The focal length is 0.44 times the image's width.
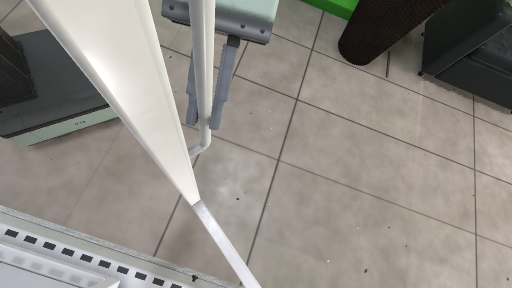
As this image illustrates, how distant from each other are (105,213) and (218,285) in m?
0.680

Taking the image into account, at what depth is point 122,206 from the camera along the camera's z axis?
1.227 meters

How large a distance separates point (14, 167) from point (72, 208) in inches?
13.91

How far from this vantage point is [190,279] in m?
0.891

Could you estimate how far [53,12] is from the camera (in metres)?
0.086

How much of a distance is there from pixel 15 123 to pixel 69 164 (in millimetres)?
288

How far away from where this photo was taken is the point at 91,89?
111.4 centimetres

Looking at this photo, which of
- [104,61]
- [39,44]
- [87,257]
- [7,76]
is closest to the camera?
[104,61]

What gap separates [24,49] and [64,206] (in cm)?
75.0

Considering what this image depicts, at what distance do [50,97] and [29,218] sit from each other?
0.509 meters

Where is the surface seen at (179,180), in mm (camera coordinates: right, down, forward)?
(-131, 62, 416)

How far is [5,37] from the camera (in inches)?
40.13

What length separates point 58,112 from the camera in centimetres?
109.8

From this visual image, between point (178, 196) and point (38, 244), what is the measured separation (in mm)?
593

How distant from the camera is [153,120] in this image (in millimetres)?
192

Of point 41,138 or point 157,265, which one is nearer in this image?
point 157,265

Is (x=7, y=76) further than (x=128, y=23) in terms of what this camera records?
Yes

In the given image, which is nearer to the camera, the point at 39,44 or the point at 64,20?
the point at 64,20

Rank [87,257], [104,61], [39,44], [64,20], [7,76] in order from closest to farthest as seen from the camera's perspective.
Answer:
1. [64,20]
2. [104,61]
3. [87,257]
4. [7,76]
5. [39,44]

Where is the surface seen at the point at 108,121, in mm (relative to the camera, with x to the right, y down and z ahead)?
(-809, -123, 1336)

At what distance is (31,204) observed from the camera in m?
1.159

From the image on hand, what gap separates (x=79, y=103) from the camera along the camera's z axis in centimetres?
111.7

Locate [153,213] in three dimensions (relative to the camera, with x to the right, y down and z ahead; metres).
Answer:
(-0.523, 0.355, 1.243)
